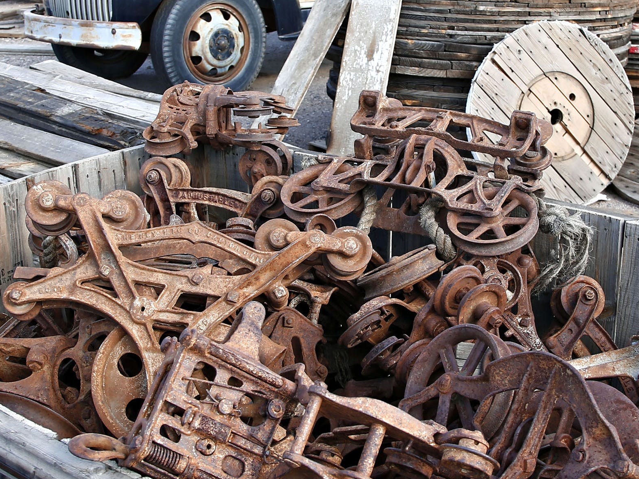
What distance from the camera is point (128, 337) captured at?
7.11 feet

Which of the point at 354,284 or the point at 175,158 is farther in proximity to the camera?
the point at 175,158

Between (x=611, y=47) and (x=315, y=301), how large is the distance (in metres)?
3.67

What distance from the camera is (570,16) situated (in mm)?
5083

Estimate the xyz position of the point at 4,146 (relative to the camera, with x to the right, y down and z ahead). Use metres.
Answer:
(-1.51, -0.45, 4.41)

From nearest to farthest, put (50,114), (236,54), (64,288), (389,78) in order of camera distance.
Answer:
(64,288) < (50,114) < (389,78) < (236,54)

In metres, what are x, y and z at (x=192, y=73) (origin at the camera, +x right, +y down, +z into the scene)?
(-0.94, -1.24, 6.74)

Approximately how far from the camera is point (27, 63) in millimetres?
7799

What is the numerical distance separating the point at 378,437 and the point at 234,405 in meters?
0.32

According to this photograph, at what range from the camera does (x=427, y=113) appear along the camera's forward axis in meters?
3.22

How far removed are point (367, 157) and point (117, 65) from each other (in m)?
4.65

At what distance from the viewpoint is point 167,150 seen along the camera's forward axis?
10.7 feet

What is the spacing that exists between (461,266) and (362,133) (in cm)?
90

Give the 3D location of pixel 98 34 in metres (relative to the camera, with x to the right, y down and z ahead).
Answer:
(-1.58, -1.48, 6.52)

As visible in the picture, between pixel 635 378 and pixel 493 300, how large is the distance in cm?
40

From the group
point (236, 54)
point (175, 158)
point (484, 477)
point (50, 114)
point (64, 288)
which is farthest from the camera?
point (236, 54)

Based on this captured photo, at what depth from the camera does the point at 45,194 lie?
2.29 meters

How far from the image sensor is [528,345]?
2267mm

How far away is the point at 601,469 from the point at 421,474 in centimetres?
34

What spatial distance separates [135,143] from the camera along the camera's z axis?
4009mm

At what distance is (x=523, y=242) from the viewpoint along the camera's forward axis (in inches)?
98.9

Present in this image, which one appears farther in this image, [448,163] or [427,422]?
[448,163]

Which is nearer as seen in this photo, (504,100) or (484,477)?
(484,477)
